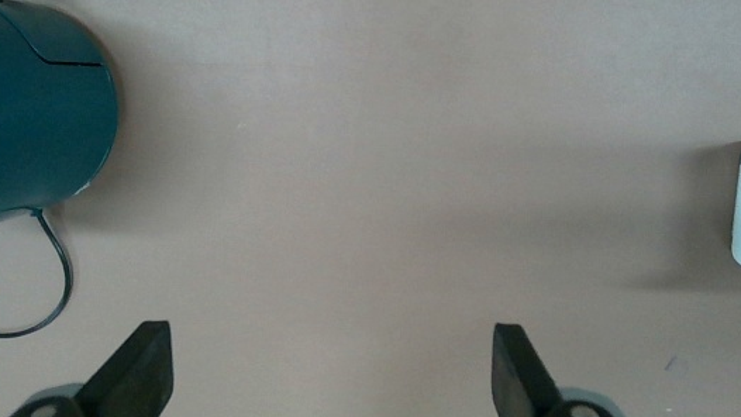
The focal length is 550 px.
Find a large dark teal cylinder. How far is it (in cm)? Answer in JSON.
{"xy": [13, 107], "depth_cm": 44.8}
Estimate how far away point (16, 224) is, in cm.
64.3
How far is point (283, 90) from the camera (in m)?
0.613
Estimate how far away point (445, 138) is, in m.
0.611
